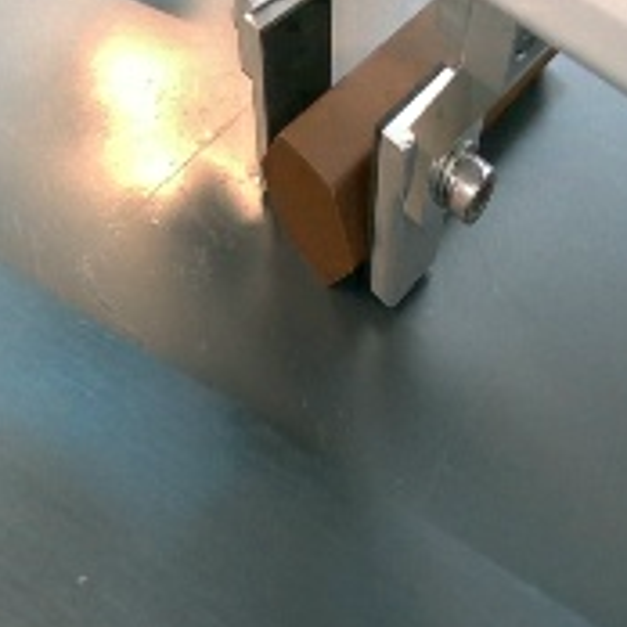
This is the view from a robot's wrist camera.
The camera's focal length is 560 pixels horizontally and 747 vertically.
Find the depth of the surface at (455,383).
The estimated depth of the surface at (455,383) from the camera is 13.4 centimeters.

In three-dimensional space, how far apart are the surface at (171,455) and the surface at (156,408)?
The distance separating the surface at (171,455) and the surface at (156,408) is roughly 1.2 centimeters.

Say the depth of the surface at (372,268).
Relative to the camera, the surface at (372,268) sits at a depth of 14.0 centimeters.

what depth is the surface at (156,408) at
In camera coordinates, the surface at (156,408) has a depth of 10.8 centimeters.

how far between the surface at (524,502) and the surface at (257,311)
The real-world distance between the surface at (524,502) and the surface at (257,311) is approximately 7.1 centimeters.

